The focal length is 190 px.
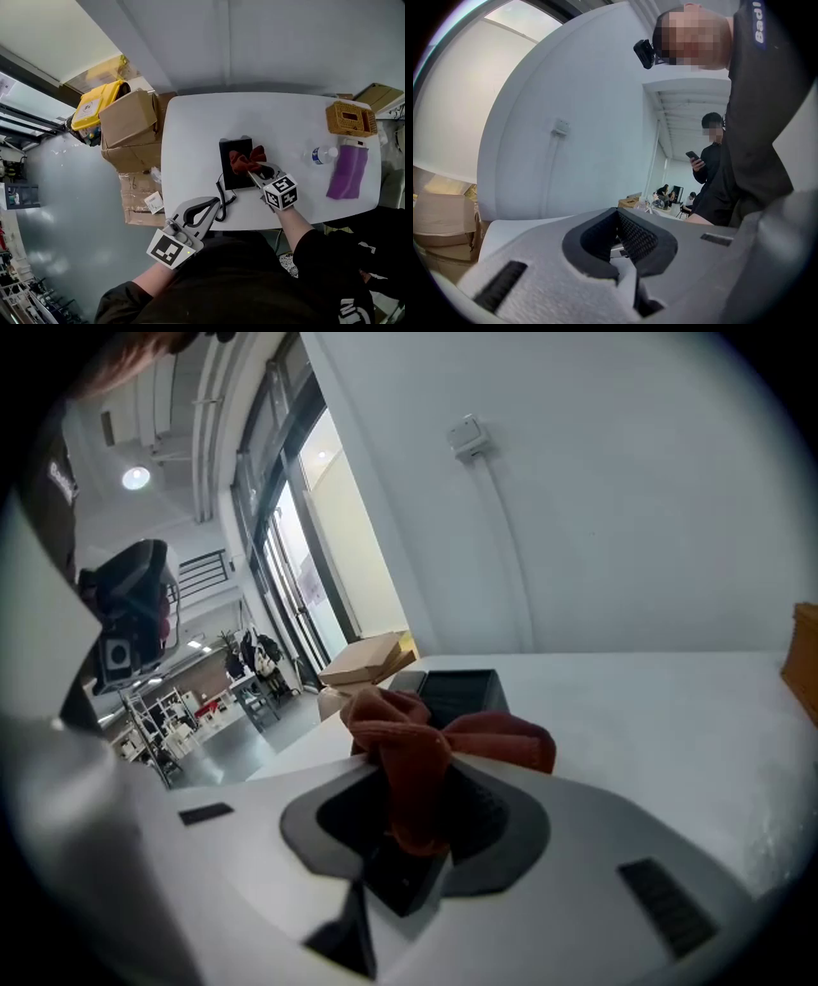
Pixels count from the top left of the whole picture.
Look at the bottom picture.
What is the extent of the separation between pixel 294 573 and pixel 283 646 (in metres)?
1.76

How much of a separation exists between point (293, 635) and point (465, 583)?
253.3 cm

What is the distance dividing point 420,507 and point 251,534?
9.725 ft

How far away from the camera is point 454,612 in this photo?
0.52m

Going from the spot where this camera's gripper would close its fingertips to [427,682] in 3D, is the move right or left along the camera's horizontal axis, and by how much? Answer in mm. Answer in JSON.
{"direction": "right", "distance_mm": 21}

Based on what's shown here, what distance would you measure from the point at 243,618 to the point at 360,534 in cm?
365.7

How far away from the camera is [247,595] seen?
8.513ft

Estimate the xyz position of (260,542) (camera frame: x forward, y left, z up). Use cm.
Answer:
(196.6, 205.3, 151.9)

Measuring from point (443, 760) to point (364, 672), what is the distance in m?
0.48

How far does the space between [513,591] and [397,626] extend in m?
0.84

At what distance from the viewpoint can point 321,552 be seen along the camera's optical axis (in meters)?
1.26

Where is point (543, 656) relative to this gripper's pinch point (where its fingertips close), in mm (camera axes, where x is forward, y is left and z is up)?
(221, -258, 51)

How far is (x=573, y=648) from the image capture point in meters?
0.36

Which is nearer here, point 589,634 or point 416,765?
point 416,765

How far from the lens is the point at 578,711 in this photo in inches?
7.61

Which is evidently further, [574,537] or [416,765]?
[574,537]

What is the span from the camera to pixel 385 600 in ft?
3.78

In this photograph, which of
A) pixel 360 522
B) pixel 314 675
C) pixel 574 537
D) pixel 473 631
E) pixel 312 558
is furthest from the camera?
pixel 314 675

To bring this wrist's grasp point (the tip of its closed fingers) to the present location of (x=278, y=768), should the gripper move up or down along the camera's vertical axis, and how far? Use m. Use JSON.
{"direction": "down", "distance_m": 0.164}

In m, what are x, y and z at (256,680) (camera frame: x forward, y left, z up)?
(2.170, 2.110, -0.342)

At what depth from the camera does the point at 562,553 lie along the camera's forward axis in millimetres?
303

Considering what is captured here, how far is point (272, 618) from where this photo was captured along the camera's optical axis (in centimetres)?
284.5

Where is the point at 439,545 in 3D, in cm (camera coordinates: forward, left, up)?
(45.9, -6.8, 28.7)

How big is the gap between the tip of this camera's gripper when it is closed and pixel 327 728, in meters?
0.34

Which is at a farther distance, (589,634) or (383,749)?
(589,634)

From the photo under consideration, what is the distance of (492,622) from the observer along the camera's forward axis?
47.0 cm

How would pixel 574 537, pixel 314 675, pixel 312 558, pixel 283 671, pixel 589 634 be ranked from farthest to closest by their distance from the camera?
pixel 283 671, pixel 314 675, pixel 312 558, pixel 589 634, pixel 574 537
